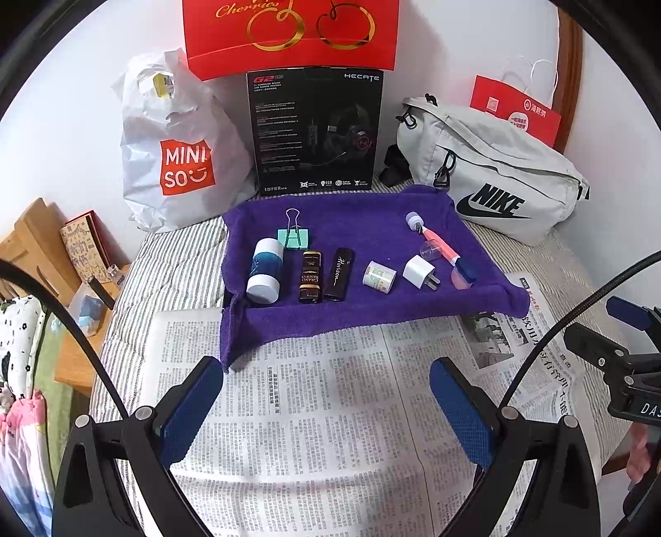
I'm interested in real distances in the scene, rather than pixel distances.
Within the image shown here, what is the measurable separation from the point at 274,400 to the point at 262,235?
0.23 metres

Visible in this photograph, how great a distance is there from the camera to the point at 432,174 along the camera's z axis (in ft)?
1.21

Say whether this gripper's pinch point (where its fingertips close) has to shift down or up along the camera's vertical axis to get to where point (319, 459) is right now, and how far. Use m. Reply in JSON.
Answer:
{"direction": "down", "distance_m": 0.111}

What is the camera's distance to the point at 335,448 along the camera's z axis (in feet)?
0.61

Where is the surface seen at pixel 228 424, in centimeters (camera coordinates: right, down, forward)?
(-9.0, 12.7, 19.7)

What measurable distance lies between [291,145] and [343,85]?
0.13 meters

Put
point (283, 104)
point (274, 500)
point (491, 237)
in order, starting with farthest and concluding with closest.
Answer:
point (491, 237) → point (283, 104) → point (274, 500)

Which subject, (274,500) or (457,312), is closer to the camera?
(274,500)

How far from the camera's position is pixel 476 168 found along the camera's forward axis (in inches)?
12.89

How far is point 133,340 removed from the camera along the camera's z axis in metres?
0.25

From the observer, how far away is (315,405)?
214mm

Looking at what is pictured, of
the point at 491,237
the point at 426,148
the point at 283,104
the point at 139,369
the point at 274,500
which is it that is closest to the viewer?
the point at 274,500

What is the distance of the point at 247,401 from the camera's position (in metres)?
0.21

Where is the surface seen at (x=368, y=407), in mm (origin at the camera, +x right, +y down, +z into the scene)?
(39, 111, 211)

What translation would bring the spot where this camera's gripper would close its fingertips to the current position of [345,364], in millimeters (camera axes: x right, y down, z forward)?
(20, 41, 112)

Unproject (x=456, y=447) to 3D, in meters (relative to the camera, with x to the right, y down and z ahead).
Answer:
(0.120, 0.147, 0.175)

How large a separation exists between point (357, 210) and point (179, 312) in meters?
0.29

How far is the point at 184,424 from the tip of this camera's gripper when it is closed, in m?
0.08

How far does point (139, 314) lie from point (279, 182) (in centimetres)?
31.9

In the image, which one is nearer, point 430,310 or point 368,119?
point 430,310

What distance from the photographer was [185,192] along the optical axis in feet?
1.05

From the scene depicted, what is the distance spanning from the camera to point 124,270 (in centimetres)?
57.2

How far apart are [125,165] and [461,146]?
0.54 metres

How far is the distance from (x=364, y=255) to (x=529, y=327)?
0.25 metres

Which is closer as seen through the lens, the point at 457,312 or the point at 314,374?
the point at 314,374

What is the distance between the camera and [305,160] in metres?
0.40

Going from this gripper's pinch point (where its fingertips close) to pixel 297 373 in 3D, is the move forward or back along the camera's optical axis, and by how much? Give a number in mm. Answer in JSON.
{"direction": "forward", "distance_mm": 105}
